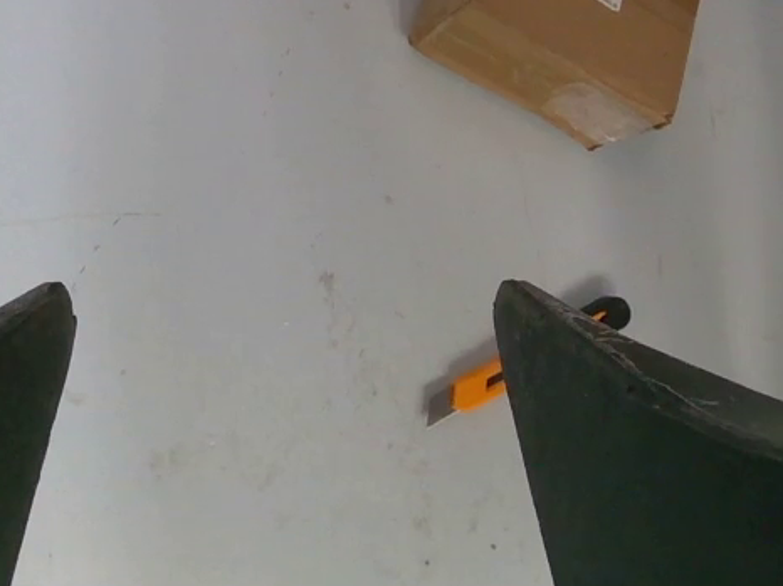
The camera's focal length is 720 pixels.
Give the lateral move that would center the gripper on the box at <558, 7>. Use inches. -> 6.7 inches right
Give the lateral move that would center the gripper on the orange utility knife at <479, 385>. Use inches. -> 5.0 inches right
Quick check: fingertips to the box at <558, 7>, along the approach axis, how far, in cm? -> 30.4 centimetres
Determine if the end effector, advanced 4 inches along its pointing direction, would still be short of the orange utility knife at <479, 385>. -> yes
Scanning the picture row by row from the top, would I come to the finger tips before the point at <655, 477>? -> yes
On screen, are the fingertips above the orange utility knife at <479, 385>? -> yes
